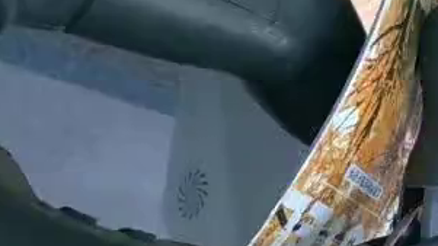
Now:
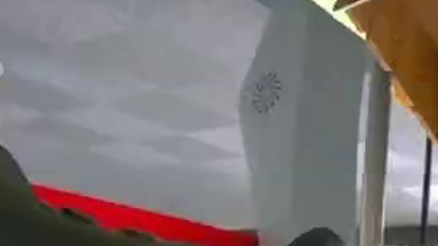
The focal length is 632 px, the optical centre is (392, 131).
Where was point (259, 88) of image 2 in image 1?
[183, 190]
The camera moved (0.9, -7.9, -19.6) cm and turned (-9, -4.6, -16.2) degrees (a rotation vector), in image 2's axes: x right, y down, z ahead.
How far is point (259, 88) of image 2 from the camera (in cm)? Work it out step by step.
Same point in image 1: (183, 190)
Lens distortion: small
Without the rotation = (183, 190) rotated by (9, 4.6, 16.2) degrees = (242, 39)
Disparity in y = 39 − 88 = -49 px
Pixels from centre = 39 − 131 = -92 px
Depth = (focal length × move down − pixels from centre × move ahead) / disparity = (632 × (-7.9) − (-92) × (-19.6)) / (-49) = (-4992.8 − 1803.2) / (-49) = -6796 / (-49) = 138.7 cm
